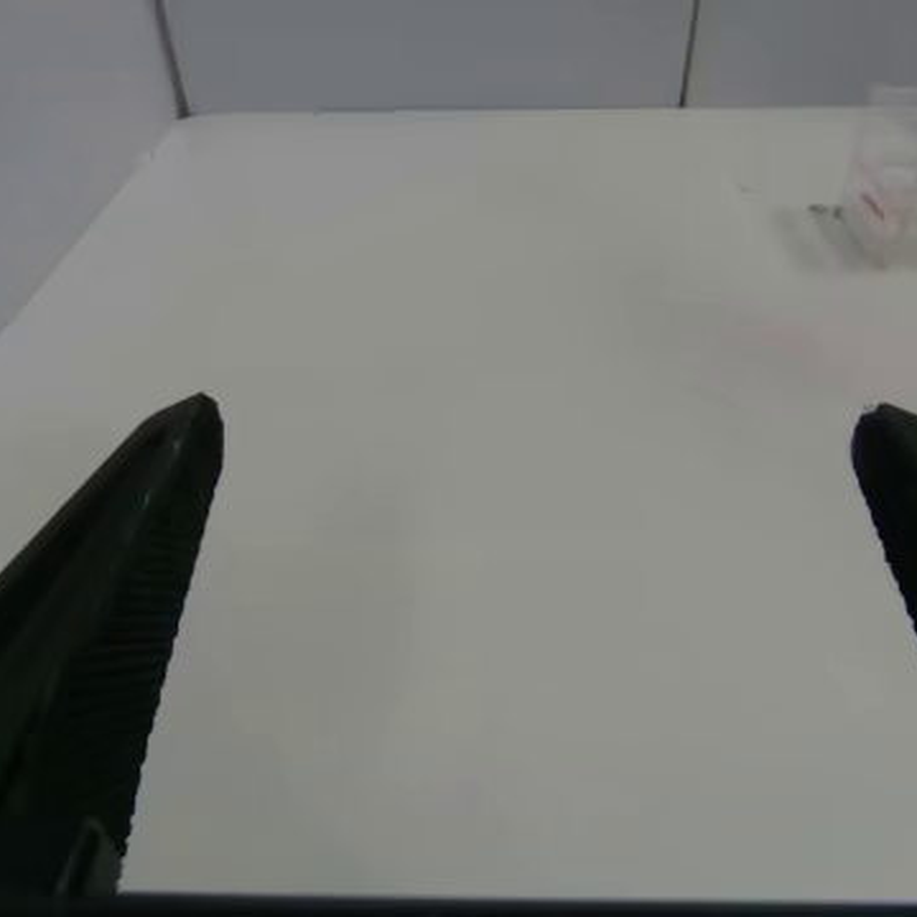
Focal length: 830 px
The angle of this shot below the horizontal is 43 deg.
